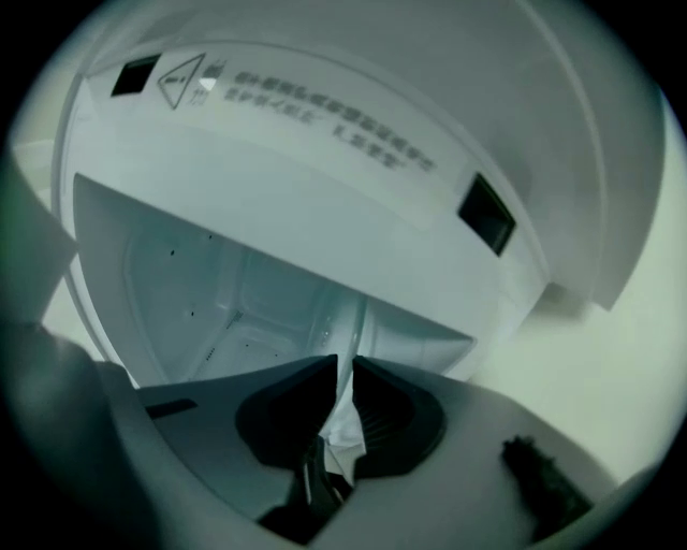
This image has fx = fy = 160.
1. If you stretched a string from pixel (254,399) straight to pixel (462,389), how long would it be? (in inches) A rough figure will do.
3 inches
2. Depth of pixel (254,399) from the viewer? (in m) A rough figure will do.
0.04 metres
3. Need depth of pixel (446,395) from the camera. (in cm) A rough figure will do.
4 centimetres
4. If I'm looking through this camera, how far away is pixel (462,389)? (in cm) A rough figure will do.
4 centimetres
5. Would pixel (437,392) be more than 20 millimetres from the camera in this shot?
yes
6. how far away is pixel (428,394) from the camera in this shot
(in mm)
45 millimetres
